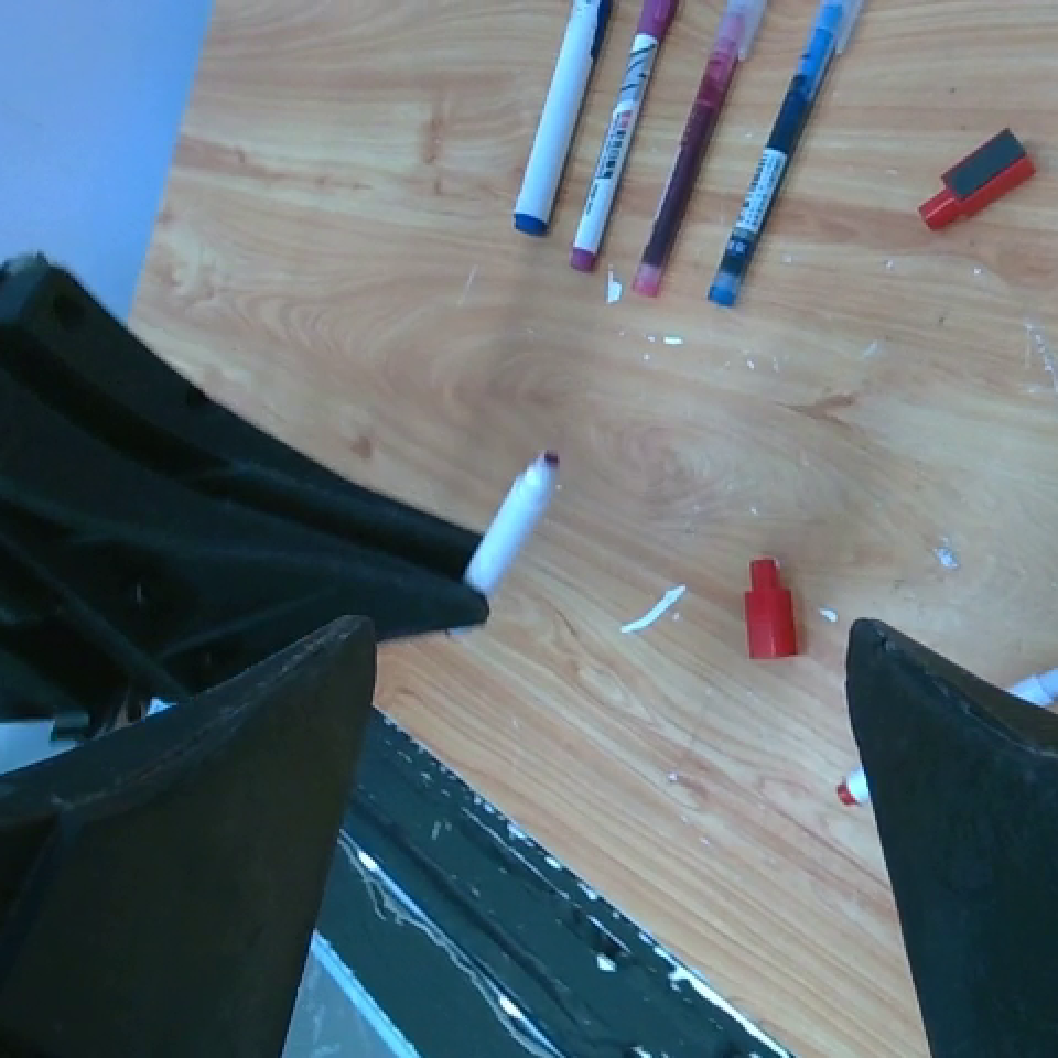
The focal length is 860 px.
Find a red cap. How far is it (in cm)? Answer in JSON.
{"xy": [765, 600], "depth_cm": 29.0}
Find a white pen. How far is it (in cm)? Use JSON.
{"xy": [585, 54], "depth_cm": 37.6}
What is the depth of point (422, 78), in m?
0.46
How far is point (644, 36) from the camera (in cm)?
35.7
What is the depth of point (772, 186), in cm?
31.3
